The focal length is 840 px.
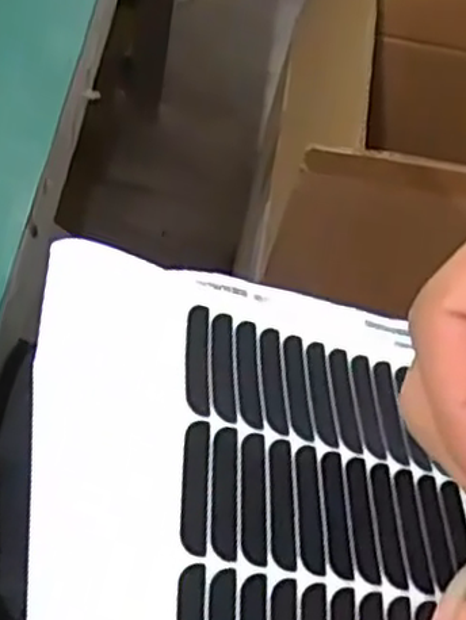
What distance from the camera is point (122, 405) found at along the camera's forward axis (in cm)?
24.7

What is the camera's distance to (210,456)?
0.821 feet

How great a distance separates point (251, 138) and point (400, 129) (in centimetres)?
41.5

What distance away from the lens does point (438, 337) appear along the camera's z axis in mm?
149

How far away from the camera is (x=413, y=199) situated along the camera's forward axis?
1.875 feet

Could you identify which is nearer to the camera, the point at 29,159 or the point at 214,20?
the point at 29,159

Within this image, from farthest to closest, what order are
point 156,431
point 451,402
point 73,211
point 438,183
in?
point 73,211 > point 438,183 > point 156,431 > point 451,402

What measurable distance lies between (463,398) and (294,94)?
665 millimetres

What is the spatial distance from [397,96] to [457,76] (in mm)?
63

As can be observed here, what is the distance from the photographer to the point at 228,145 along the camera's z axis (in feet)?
4.32

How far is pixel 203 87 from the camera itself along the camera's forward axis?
129.7 centimetres

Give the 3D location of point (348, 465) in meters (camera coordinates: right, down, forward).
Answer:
(0.035, 0.047, 0.272)

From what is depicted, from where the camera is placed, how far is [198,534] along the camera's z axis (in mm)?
238

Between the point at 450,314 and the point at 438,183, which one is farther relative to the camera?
the point at 438,183

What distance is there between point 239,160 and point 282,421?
1098 millimetres

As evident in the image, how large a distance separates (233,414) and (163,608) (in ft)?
0.19

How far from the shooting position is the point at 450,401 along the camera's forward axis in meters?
0.15

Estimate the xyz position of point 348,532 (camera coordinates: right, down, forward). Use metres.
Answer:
(0.033, 0.065, 0.260)

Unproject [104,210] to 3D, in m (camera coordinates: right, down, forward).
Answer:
(-0.188, -0.147, 1.218)

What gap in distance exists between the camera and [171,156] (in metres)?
1.27

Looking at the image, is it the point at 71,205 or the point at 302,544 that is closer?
the point at 302,544

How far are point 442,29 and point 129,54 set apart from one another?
0.50 meters

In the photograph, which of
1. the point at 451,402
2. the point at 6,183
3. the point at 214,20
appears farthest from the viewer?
the point at 214,20
